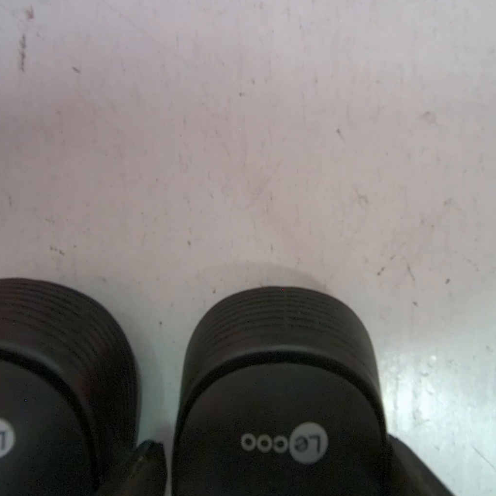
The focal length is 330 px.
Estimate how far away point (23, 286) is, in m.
0.092
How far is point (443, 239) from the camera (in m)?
0.107
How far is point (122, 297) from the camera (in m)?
0.106
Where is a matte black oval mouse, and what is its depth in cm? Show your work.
Location: (279, 459)
Edges: (175, 429), (385, 429)
Size in the image = 385 - 175 = 210 px
Actual size ≈ 5.4 cm
Depth = focal length * actual size / size in the image = 330 * 5.4 / 210 = 8.5 cm
